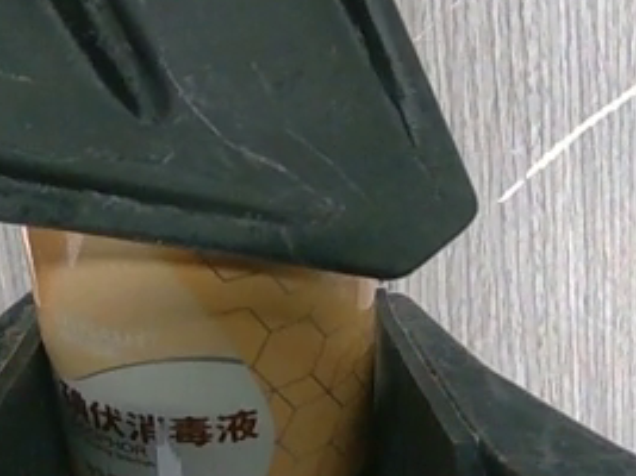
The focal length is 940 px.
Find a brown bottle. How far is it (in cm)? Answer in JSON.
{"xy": [213, 377], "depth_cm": 10.4}
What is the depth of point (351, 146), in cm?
9.5
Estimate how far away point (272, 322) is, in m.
0.103
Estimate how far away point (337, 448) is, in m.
0.115
